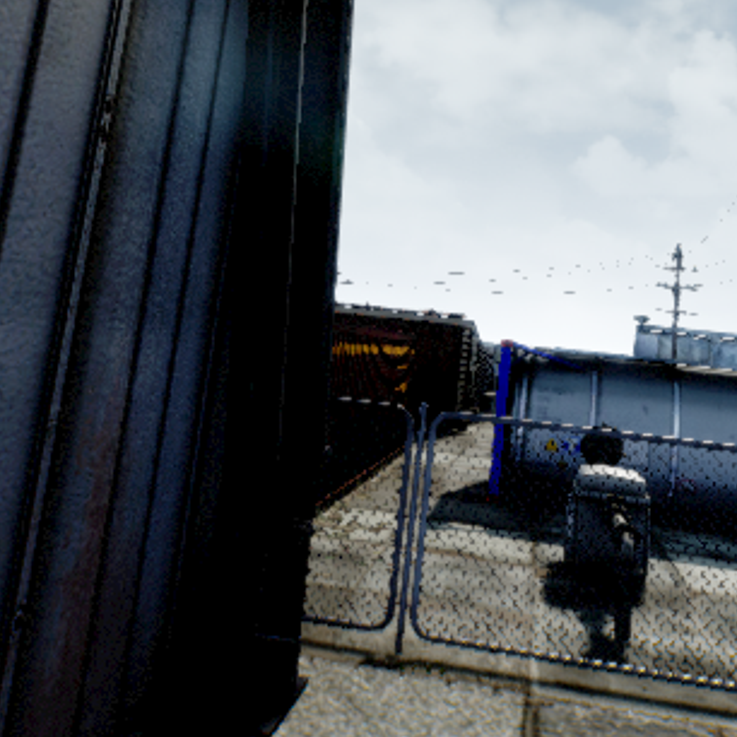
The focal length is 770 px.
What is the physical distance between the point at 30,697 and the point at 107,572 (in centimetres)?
52

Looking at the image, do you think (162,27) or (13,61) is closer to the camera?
(13,61)

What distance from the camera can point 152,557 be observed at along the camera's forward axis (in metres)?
3.92

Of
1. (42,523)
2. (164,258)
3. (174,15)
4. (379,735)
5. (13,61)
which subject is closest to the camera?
(13,61)

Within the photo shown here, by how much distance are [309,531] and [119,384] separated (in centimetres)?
210

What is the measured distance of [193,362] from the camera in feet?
13.1

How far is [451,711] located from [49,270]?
13.0ft

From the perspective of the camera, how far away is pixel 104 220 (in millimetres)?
3016

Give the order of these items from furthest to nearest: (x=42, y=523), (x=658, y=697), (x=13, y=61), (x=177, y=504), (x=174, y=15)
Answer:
(x=658, y=697) → (x=177, y=504) → (x=174, y=15) → (x=42, y=523) → (x=13, y=61)

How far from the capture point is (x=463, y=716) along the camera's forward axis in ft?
17.4

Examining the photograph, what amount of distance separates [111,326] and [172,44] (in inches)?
48.7

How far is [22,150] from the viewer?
2498 mm

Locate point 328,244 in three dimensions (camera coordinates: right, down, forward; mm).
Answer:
(-236, -803, 4763)

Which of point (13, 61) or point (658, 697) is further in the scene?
point (658, 697)

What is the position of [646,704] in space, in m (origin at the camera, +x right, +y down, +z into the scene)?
(2.38, 2.74, 6.93)

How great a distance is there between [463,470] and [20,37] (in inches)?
657

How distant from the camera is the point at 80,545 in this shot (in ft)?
10.8

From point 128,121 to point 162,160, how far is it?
32 centimetres

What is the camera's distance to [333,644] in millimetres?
7673

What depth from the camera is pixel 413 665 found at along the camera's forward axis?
7.33m

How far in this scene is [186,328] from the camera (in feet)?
12.7

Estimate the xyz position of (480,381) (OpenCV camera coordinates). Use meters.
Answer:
(5.47, 0.33, 37.25)

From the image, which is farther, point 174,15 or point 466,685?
point 466,685
